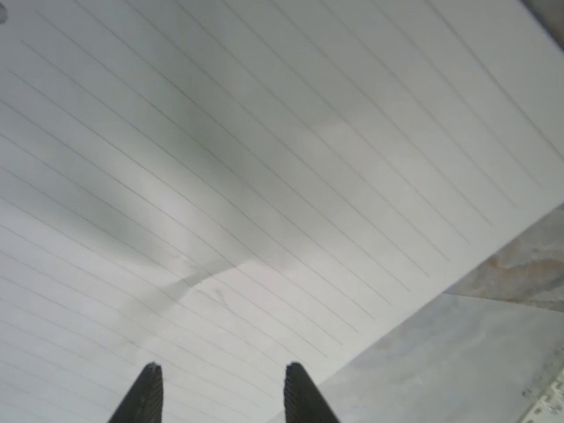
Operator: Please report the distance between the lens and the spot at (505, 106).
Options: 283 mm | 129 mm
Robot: 129 mm
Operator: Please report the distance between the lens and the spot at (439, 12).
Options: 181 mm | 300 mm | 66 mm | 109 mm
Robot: 109 mm
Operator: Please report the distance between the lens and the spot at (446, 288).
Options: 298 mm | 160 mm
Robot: 160 mm
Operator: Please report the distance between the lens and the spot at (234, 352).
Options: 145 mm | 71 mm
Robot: 145 mm
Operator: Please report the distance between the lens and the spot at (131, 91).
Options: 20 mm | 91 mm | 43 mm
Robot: 91 mm
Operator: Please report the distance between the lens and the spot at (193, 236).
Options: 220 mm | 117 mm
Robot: 117 mm
